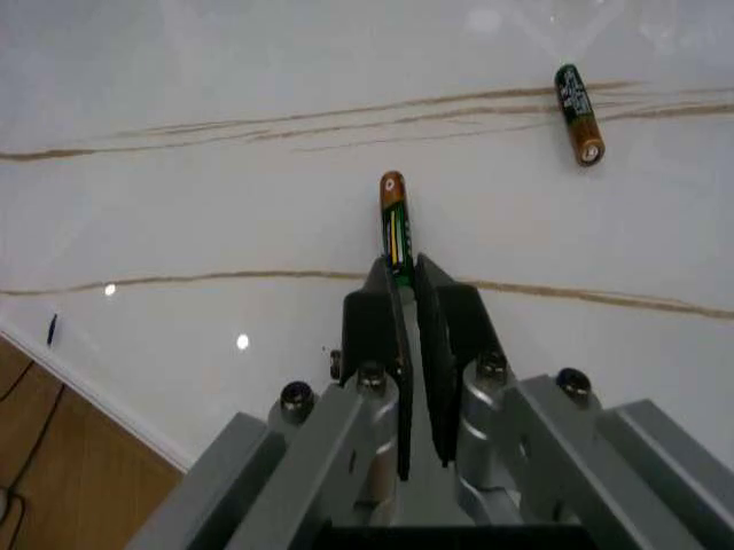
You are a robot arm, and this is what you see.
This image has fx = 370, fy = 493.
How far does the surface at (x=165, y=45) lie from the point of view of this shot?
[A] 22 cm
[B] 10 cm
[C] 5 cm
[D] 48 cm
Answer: A
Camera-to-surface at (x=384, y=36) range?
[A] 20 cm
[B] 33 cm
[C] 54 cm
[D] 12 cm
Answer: A
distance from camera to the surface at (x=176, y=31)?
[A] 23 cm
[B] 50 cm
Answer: A
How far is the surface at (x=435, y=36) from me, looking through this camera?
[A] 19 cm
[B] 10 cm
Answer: A
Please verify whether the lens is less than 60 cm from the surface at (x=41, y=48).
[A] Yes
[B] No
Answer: A
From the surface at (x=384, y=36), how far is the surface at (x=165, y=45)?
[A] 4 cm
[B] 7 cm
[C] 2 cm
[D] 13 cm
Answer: D
